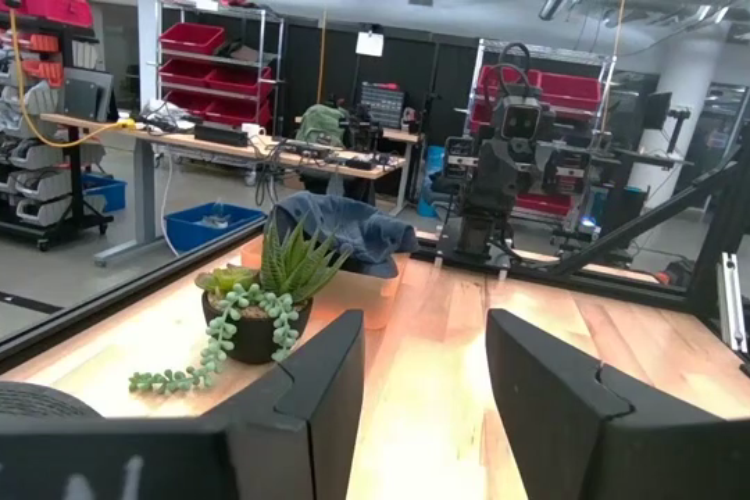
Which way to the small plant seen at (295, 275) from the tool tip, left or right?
The answer is left.
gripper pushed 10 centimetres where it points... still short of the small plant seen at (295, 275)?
yes
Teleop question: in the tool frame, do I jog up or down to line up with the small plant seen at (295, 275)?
Move down.
